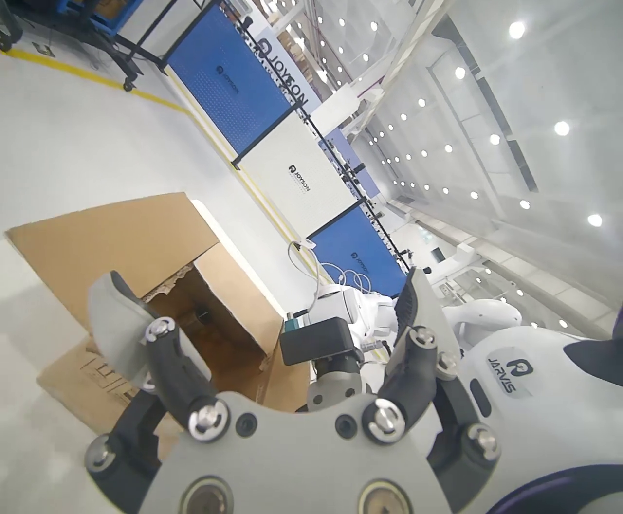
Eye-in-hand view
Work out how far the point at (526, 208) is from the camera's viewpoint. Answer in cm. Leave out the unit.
462.3
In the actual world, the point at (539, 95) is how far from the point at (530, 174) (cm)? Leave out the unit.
147.5
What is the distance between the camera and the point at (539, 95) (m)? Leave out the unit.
3.164
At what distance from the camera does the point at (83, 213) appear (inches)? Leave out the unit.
9.8
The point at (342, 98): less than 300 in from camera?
Yes.
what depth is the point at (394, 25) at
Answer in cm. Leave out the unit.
415.2
